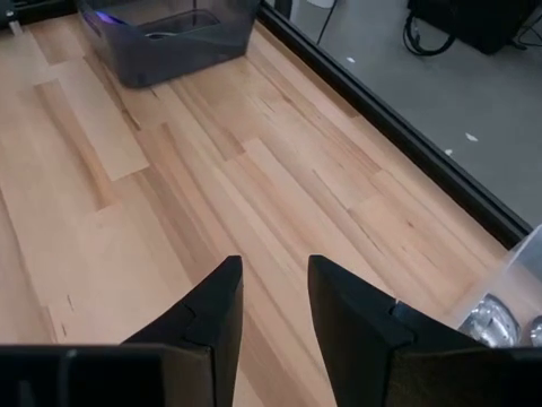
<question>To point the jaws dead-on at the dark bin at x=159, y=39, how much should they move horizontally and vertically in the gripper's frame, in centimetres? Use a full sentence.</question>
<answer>The move is 10.9 cm to the left and 8.8 cm up.</answer>
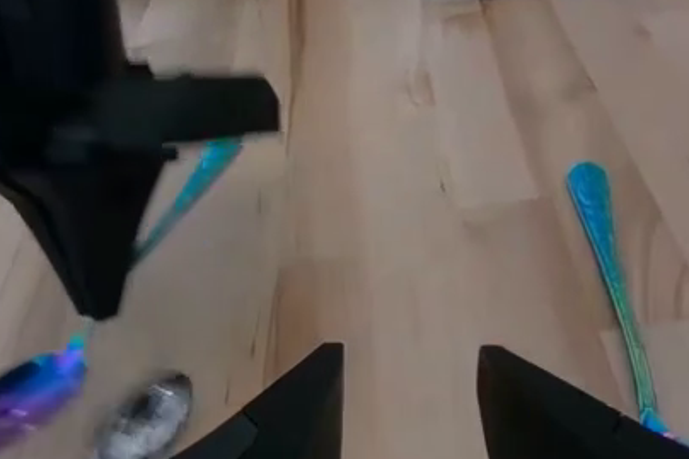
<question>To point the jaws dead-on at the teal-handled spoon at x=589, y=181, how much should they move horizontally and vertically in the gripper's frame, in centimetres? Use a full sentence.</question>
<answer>The move is 9.9 cm to the right and 0.7 cm up.</answer>
